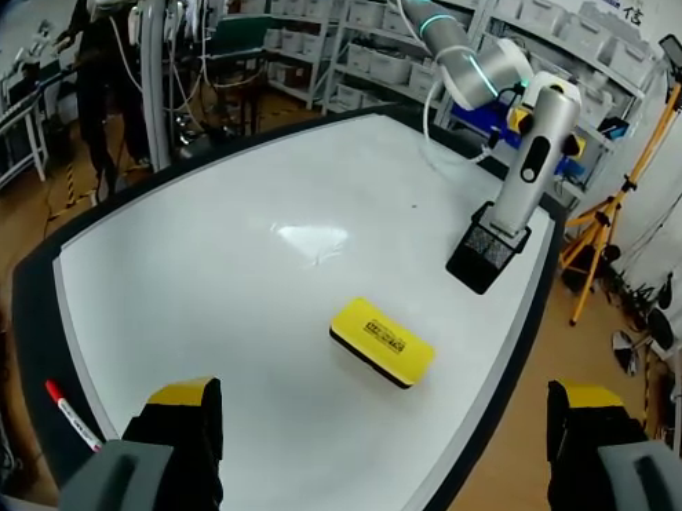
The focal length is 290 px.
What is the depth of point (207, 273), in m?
0.31
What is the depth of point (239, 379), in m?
0.24
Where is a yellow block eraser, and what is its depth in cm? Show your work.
Location: (400, 356)
Endpoints: (339, 313), (423, 372)
Size in pixels = sqrt((423 - 339)^2 + (372 - 313)^2) = 103 px
Actual size ≈ 10.8 cm
Depth = focal length * actual size / size in pixels = 290 * 10.8 / 103 = 30.4 cm
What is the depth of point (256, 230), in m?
0.38
